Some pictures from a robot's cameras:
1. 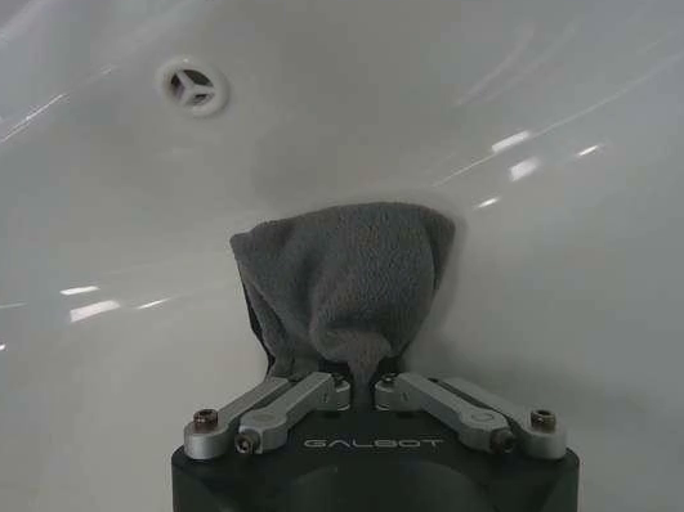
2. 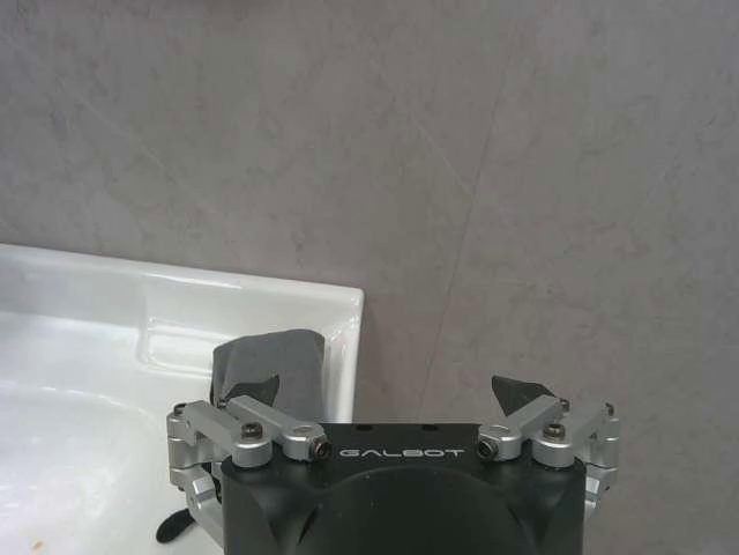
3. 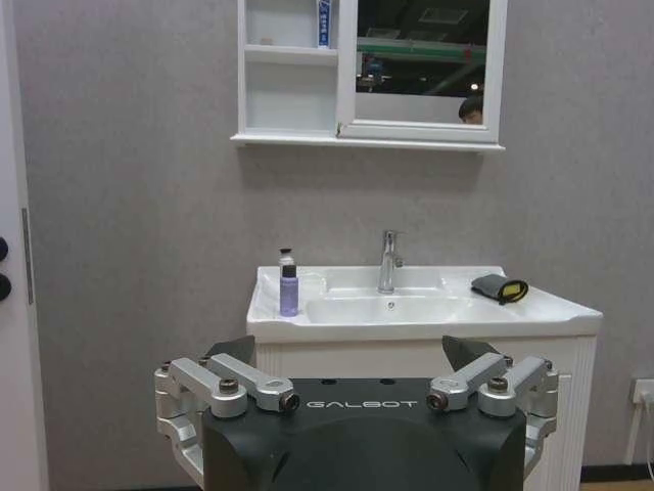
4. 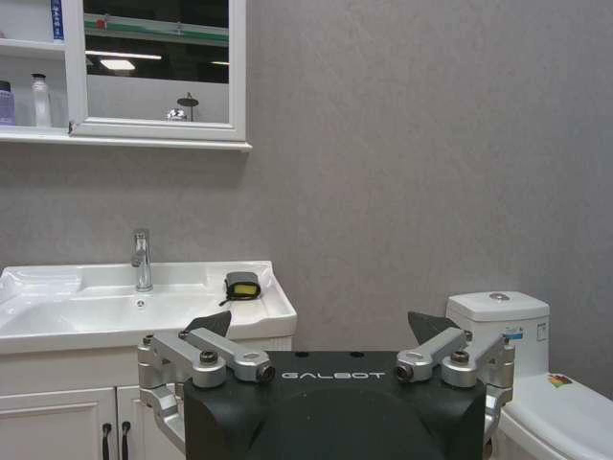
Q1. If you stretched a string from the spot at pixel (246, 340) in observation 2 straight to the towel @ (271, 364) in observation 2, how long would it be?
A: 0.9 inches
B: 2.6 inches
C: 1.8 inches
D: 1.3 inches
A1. C

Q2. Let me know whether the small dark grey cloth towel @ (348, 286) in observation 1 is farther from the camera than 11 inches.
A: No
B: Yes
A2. A

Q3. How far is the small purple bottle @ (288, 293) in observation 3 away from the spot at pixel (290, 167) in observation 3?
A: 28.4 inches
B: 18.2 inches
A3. B

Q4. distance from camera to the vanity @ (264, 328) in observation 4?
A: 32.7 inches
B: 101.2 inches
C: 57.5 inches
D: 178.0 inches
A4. A

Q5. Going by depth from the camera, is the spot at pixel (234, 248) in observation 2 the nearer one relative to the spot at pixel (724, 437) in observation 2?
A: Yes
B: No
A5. A

